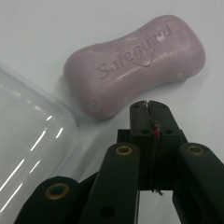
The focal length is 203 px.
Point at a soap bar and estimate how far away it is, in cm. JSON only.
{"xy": [134, 65], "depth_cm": 12.4}
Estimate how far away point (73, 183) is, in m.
0.061
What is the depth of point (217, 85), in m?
0.152
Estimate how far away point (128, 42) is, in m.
0.129
